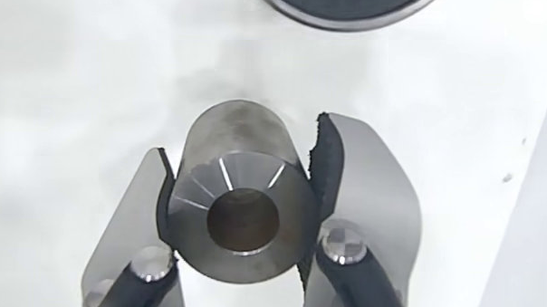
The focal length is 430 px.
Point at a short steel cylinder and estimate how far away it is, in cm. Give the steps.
Position in the image: (241, 214)
Edges: (173, 191), (311, 191)
Apparent size = 311 - 173 = 138 px
Actual size ≈ 3.2 cm
Depth = focal length · actual size / apparent size = 430 · 3.2 / 138 = 10.0 cm
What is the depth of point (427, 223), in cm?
17.5
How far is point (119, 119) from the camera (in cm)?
16.5
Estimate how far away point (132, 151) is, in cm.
16.9
